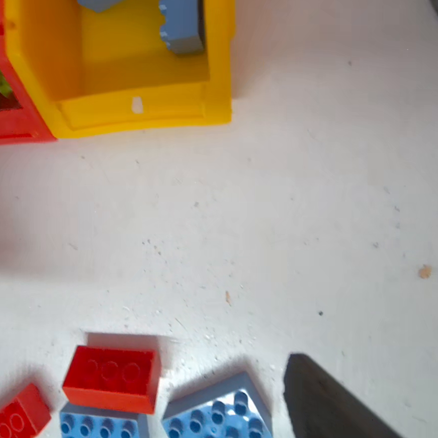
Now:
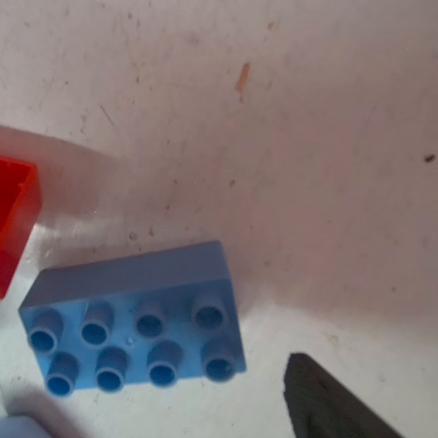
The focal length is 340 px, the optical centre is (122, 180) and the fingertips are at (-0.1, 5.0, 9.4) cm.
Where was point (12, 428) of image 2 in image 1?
out of view
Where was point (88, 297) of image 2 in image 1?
[190, 409]
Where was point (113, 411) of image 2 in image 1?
out of view
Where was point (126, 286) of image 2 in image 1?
[207, 400]
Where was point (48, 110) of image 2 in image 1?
[155, 324]
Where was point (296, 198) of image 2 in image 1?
[271, 343]
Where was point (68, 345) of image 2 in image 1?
[186, 437]
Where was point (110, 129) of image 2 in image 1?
[181, 327]
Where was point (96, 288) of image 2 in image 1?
[193, 404]
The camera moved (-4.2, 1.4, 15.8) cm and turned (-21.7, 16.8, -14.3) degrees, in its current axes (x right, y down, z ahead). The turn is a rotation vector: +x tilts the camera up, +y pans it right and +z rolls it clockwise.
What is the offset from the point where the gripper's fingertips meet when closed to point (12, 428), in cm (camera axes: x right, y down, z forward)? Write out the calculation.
Same point in image 1: out of view, so can't triangulate
Depth ≈ 13.0 cm
Right of the camera ≈ -4.2 cm
Down from the camera ≈ 8.9 cm
Offset = (right, down, depth) - fingertips = (-4.2, 8.9, 13.0) - (-0.1, 5.0, 9.4) = (-4.1, 3.9, 3.6) cm
If I closed now, would that point be between the fingertips? no
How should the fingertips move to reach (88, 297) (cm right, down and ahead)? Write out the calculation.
Same point in image 1: (190, 409)
Lens distortion: small, but non-square pixels can throw off triangulation
Depth ≈ 9.9 cm
Right of the camera ≈ -1.0 cm
Down from the camera ≈ 3.2 cm
Offset = (right, down, depth) - fingertips = (-1.0, 3.2, 9.9) - (-0.1, 5.0, 9.4) = (-0.9, -1.8, 0.5) cm
If I closed now, would that point be between the fingertips? maybe
